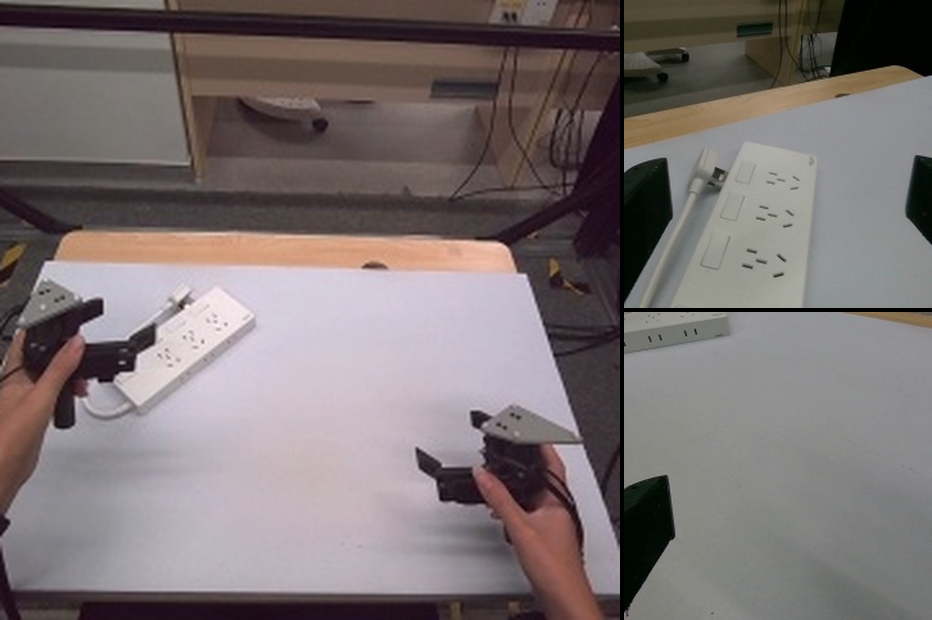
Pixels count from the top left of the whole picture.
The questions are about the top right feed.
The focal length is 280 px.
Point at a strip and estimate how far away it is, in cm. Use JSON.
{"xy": [756, 236], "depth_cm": 22.4}
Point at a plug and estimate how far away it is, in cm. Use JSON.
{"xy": [708, 168], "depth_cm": 26.7}
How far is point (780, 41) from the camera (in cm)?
160.6
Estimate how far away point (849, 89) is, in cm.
53.1
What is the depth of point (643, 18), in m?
1.166
